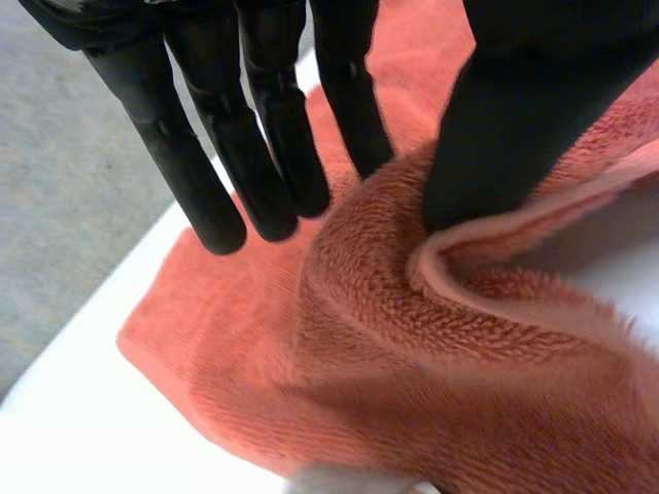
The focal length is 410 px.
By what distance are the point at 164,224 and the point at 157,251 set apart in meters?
0.084

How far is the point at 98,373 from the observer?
0.366 m

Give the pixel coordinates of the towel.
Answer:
(411, 349)

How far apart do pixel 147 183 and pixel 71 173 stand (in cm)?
9.8

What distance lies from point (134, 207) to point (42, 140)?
0.140 meters

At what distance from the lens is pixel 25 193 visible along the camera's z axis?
53.1cm

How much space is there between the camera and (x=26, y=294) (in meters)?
0.554

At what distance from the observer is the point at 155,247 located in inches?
20.49

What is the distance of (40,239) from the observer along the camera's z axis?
551 millimetres

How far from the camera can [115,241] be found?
599 mm

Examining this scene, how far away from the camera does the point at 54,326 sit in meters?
0.578

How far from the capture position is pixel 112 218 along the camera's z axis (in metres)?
0.591

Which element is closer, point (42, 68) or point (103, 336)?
point (103, 336)

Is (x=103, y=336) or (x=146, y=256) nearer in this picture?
(x=103, y=336)

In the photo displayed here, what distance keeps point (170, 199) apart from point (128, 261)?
0.382 feet

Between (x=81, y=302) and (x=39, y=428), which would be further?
(x=81, y=302)

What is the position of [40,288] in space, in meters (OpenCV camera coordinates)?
(-0.407, 0.054, 0.562)

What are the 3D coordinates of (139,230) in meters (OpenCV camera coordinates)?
(-0.290, -0.031, 0.612)
